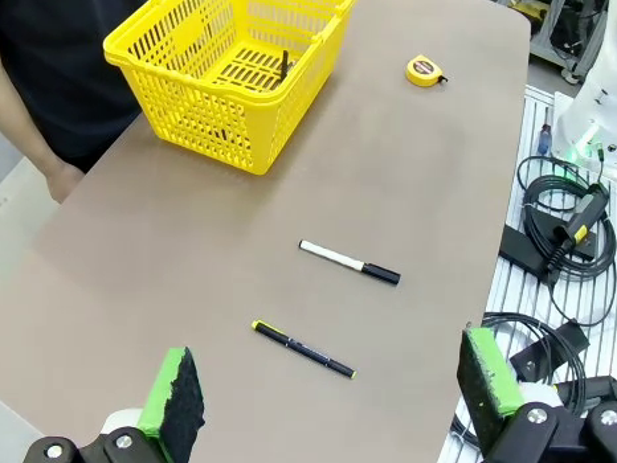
Relative to the camera, point (x=86, y=105) sits at a depth of 75.6 centimeters.
The depth of the basket at pixel (x=237, y=53) is 82.3 centimeters.
Point (x=483, y=184) and point (x=313, y=334) differ in depth, and the closer of them is point (x=313, y=334).
Between point (x=72, y=274) and point (x=269, y=77), the more distant from the lens is point (x=269, y=77).
The actual distance between point (x=72, y=274) and the basket at pixel (x=237, y=53) is close to 48.9 centimeters.
The distance from the camera to point (x=458, y=320) is 58.5 centimeters.
